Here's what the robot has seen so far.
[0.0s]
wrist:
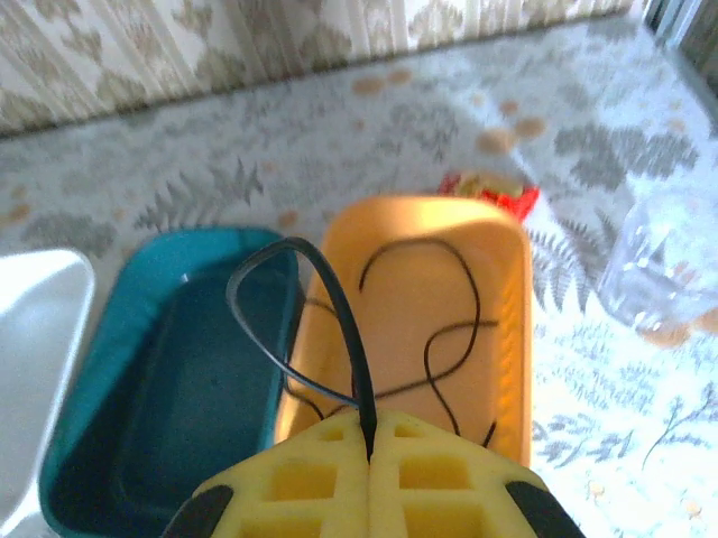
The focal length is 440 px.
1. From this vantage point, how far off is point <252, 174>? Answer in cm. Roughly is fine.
50 centimetres
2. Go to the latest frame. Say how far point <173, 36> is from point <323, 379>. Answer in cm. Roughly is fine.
46 centimetres
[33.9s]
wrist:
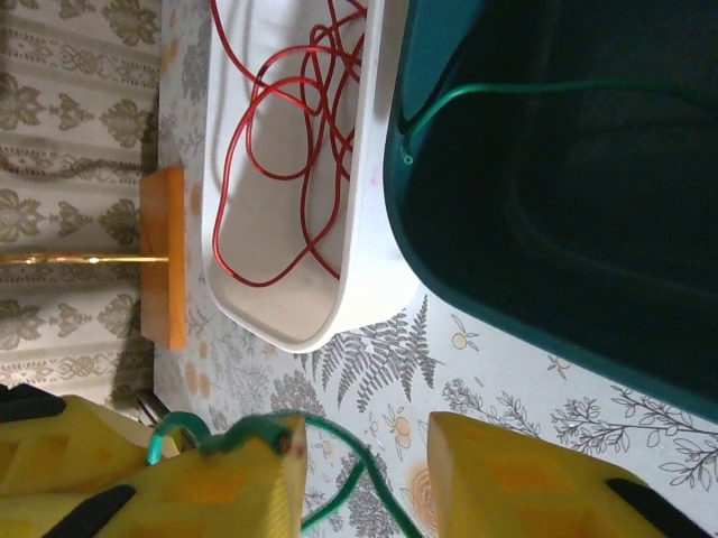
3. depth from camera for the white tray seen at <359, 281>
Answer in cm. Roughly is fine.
19 centimetres
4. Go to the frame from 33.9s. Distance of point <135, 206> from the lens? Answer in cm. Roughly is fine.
64 centimetres
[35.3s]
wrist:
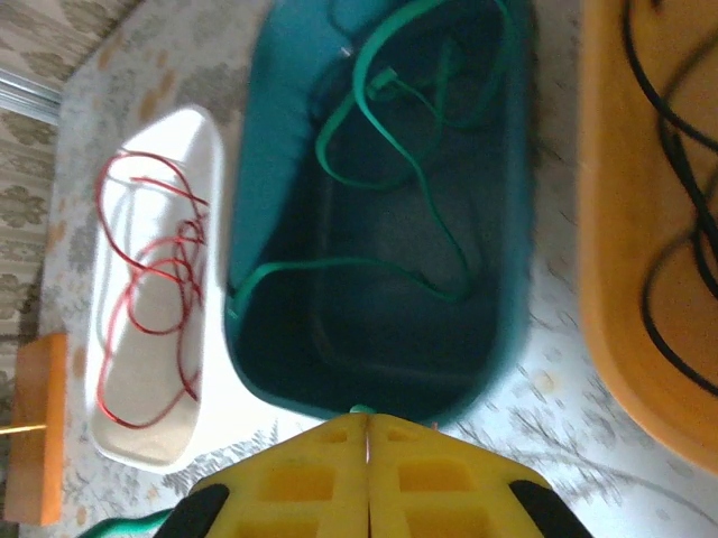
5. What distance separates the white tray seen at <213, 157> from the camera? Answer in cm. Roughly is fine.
27 centimetres
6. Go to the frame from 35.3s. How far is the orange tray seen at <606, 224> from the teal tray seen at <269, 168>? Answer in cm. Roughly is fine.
19 centimetres
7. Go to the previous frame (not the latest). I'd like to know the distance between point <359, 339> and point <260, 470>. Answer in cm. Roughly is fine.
21 centimetres
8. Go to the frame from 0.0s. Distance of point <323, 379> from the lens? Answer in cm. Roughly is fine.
35 centimetres
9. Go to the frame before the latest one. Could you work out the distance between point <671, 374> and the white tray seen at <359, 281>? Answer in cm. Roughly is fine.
11 centimetres
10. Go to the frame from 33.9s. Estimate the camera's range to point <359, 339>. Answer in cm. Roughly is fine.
28 centimetres
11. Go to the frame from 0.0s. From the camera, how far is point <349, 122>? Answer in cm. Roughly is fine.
52 centimetres
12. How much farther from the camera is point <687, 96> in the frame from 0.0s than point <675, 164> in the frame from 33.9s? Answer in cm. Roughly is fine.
31 centimetres
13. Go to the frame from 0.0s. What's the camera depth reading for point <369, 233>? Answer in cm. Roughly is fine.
40 centimetres
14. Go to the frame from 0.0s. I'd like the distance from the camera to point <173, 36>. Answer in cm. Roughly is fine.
53 centimetres
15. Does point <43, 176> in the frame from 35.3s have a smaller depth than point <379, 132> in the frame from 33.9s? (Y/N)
N
